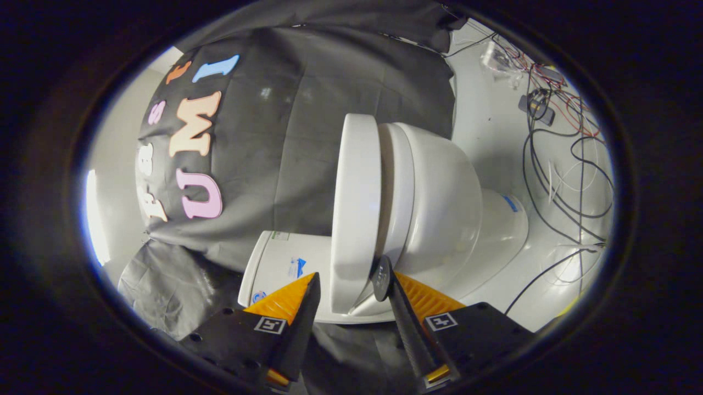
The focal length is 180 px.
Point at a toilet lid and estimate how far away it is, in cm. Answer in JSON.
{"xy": [357, 188], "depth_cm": 13.3}
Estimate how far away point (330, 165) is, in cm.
68.2
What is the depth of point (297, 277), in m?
0.44
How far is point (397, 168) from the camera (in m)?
0.15
